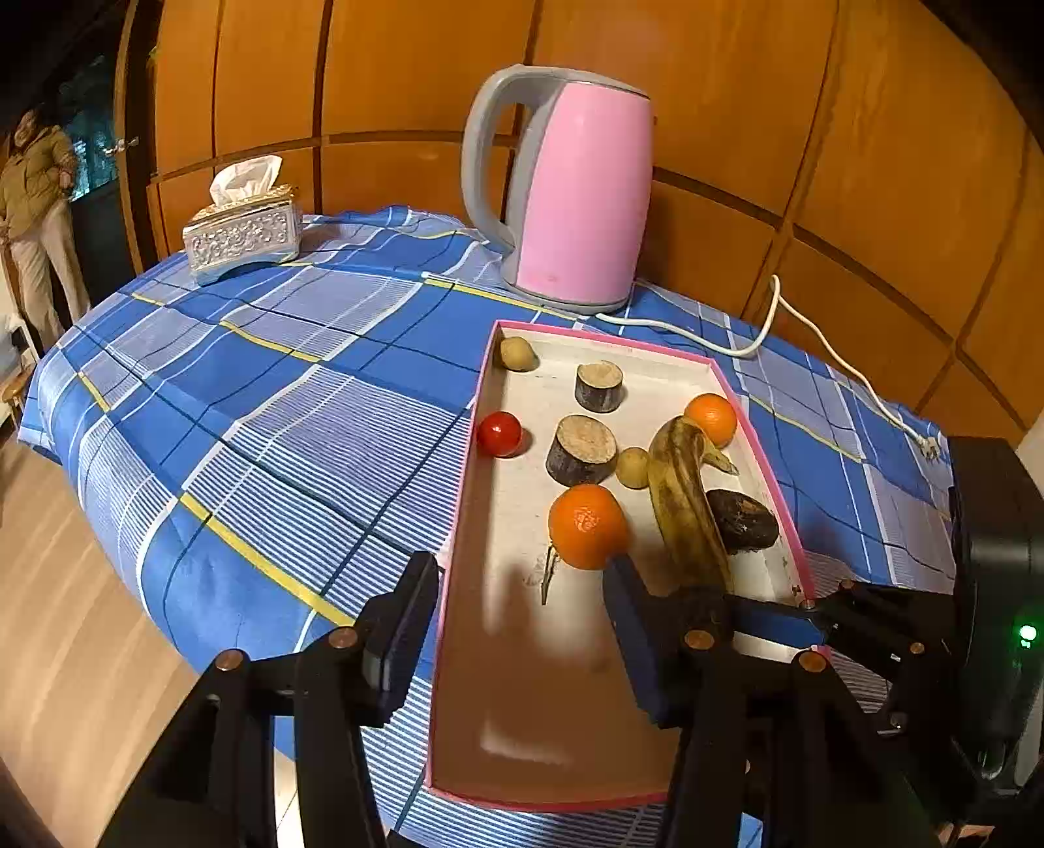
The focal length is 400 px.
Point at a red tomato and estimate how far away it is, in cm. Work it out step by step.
Location: (498, 431)
Opposite edges: (499, 411), (499, 456)
Apparent span = 456 - 411 = 45 px
Real span ≈ 2.6 cm
Distance from the camera = focal length * real span / apparent span = 400 * 2.6 / 45 = 23.1 cm
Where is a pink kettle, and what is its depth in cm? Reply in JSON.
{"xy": [581, 178], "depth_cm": 28.5}
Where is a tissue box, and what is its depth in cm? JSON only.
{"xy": [259, 227], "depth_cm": 38.3}
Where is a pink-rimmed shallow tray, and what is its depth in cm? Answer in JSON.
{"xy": [538, 723], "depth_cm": 14.0}
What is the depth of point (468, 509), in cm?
20.1
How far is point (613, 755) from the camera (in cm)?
13.2
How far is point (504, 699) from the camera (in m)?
0.146
